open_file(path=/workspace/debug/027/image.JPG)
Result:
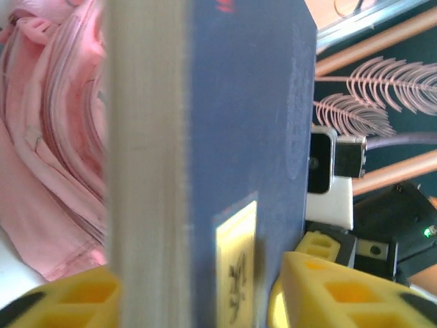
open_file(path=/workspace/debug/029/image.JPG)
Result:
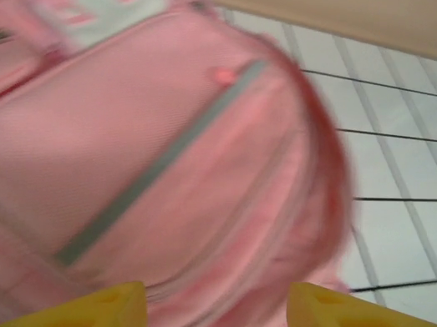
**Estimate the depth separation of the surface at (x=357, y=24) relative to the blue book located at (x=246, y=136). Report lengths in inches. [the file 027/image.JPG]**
Approximately 26.2 in

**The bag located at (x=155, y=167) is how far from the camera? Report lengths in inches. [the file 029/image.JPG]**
Approximately 7.8 in

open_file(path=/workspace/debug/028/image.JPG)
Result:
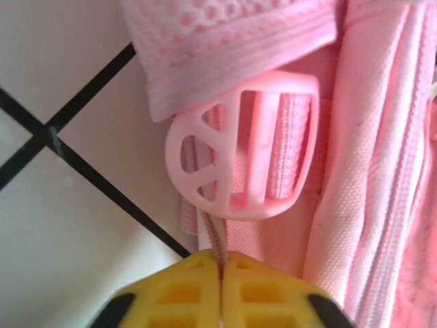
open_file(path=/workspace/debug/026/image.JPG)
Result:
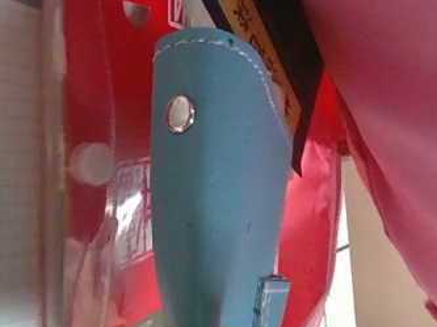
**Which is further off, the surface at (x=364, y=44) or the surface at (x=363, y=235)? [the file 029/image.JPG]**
The surface at (x=364, y=44)

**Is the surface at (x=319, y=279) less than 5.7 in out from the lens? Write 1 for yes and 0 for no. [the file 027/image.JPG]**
1

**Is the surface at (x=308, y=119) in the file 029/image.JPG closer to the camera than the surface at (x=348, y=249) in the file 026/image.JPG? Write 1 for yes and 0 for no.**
1

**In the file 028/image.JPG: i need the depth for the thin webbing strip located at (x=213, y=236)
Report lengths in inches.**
Approximately 3.2 in

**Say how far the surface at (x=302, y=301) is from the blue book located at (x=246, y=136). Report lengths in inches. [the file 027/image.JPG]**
Approximately 1.9 in

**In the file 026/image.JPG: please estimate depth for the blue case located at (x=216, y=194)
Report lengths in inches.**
Approximately 3.5 in

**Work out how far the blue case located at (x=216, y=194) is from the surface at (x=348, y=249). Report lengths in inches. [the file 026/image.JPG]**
Approximately 19.7 in

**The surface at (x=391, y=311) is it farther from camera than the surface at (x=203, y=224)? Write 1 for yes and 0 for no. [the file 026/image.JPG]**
1

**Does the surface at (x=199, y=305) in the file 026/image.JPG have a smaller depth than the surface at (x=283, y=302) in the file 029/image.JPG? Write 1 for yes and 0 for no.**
1

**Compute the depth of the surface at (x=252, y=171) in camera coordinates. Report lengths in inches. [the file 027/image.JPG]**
Approximately 3.1 in

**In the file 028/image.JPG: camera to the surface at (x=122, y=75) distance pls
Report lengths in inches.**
Approximately 3.6 in

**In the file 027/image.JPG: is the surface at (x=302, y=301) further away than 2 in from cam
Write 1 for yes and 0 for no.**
1

